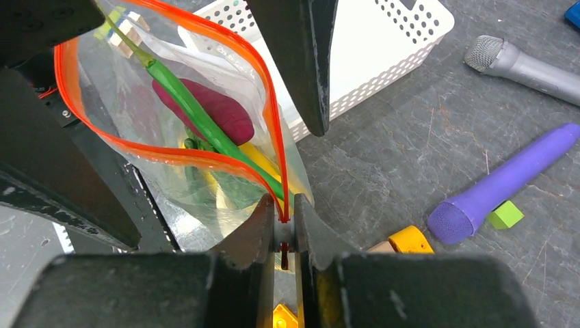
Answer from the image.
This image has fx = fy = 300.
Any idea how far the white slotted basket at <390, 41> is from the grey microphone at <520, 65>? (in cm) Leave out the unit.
17.2
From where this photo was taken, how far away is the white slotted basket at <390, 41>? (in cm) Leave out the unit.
44.6
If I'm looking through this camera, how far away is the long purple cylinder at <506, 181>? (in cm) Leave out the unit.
34.9
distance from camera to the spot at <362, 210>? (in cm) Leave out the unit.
38.2
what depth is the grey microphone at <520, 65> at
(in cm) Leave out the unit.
38.6
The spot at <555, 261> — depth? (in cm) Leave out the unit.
35.2
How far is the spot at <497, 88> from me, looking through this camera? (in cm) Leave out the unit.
41.8
